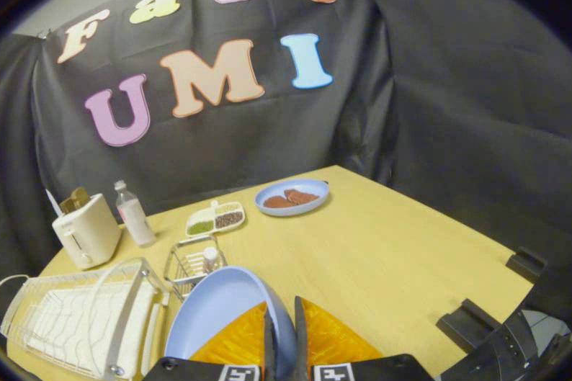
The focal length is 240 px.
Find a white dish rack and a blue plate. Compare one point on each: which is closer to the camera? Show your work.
White dish rack: at (96, 294), depth: about 32.4 cm
Blue plate: at (313, 186), depth: about 65.4 cm
Comparison: 32.4 < 65.4
Closer to the camera: white dish rack
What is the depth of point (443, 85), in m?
0.616
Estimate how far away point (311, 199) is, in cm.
58.9
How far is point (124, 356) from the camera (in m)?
0.206
